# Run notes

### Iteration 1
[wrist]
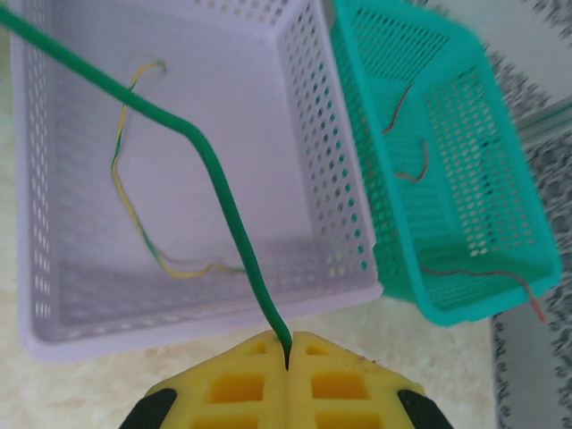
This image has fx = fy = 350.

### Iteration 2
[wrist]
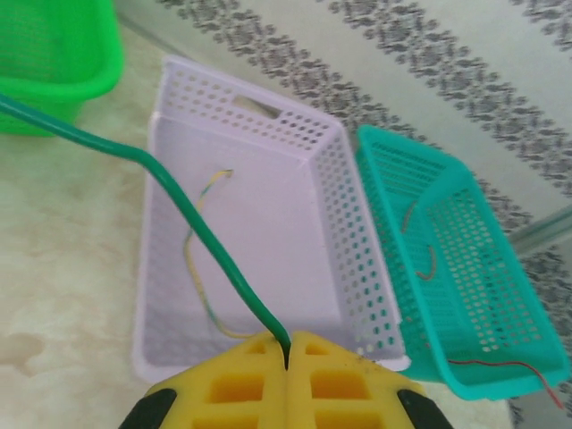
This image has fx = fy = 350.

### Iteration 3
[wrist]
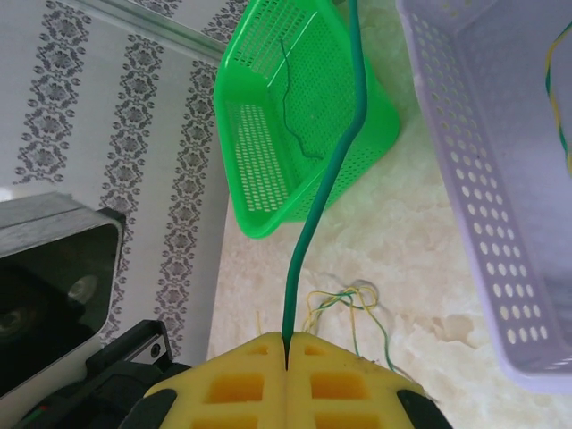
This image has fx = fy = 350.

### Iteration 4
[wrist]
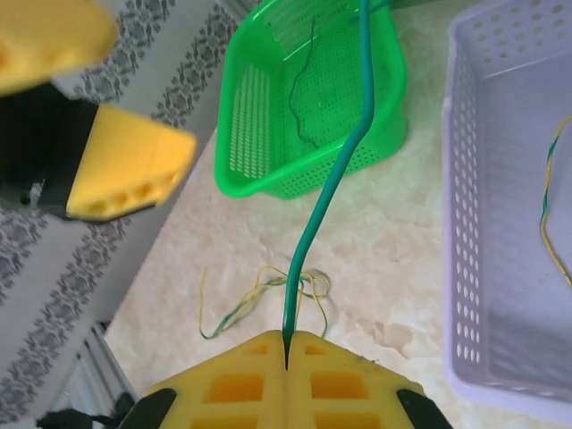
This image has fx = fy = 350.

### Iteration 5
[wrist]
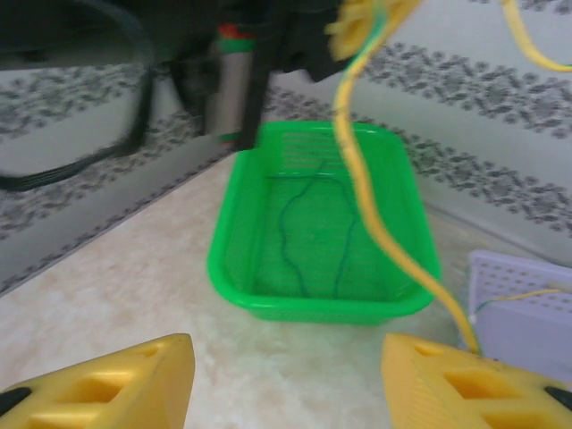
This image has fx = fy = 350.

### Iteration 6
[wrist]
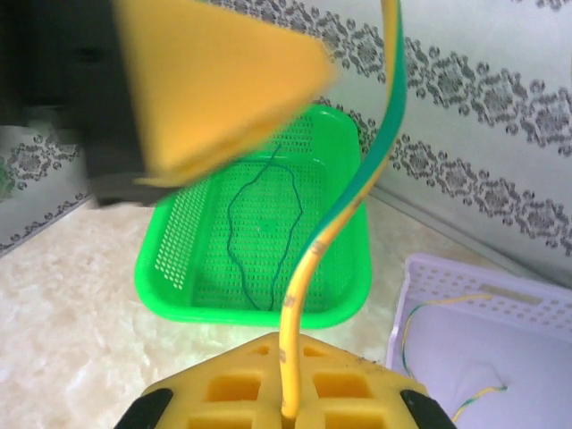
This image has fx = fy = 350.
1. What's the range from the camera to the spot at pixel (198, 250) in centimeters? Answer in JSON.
{"estimate_cm": 51.7}
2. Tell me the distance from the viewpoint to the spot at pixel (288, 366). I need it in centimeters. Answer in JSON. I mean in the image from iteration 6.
{"estimate_cm": 6.2}
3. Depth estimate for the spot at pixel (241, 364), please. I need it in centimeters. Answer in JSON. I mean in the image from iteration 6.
{"estimate_cm": 7.3}
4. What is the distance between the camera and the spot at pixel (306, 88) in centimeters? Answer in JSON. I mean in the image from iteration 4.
{"estimate_cm": 57.3}
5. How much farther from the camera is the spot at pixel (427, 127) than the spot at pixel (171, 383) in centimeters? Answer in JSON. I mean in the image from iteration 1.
{"estimate_cm": 46.0}
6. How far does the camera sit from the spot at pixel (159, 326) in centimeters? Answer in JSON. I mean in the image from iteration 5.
{"estimate_cm": 45.2}
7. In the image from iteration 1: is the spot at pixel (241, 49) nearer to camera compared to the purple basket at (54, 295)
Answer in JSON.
{"estimate": false}
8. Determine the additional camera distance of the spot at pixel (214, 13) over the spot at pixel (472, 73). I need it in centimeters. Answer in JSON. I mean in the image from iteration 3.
{"estimate_cm": 32.9}
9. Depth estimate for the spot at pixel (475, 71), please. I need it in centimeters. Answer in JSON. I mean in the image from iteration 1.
{"estimate_cm": 47.7}
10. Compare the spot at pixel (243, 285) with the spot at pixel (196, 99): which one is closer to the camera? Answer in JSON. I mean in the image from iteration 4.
{"estimate": "spot at pixel (243, 285)"}
